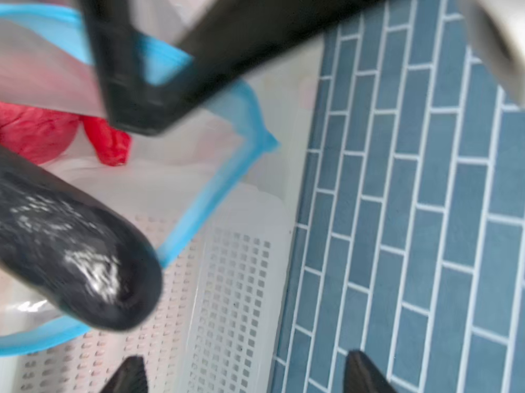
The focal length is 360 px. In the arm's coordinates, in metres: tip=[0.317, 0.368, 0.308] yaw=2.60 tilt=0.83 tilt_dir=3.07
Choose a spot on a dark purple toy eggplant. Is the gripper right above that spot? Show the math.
Dark purple toy eggplant: pixel (40, 227)
Going straight down, the gripper lands at: (148, 309)
Error right in the image ~ -0.026 m
Error up in the image ~ 0.028 m
Image right, in the arm's axes = (cos(yaw), sin(yaw)) = (cos(2.60), sin(2.60)) = (-0.857, 0.516)
Image up, in the arm's axes = (-sin(yaw), cos(yaw)) = (-0.516, -0.857)
Move = error right * image right + error up * image up = -0.026 * (-0.857, 0.516) + 0.028 * (-0.516, -0.857) = (0.008, -0.037) m
New position = tip + move = (0.317, 0.368) + (0.008, -0.037) = (0.325, 0.331) m
Distance to move = sqrt(0.008**2 + (-0.037)**2) = 0.038 m
Lined up (within 0.02 m)? 0.038 >= 0.02, so no
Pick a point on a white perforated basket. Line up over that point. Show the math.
White perforated basket: pixel (205, 341)
Going straight down, the gripper lands at: (148, 309)
Error right in the image ~ 0.197 m
Error up in the image ~ -0.190 m
Image right, in the arm's axes = (cos(yaw), sin(yaw)) = (cos(2.60), sin(2.60)) = (-0.857, 0.516)
Image up, in the arm's axes = (-sin(yaw), cos(yaw)) = (-0.516, -0.857)
Move = error right * image right + error up * image up = 0.197 * (-0.857, 0.516) + (-0.190) * (-0.516, -0.857) = (-0.071, 0.264) m
New position = tip + move = (0.317, 0.368) + (-0.071, 0.264) = (0.246, 0.632) m
Distance to move = sqrt((-0.071)**2 + 0.264**2) = 0.273 m
Lined up before moving (within 0.02 m)? 0.273 >= 0.02, so no
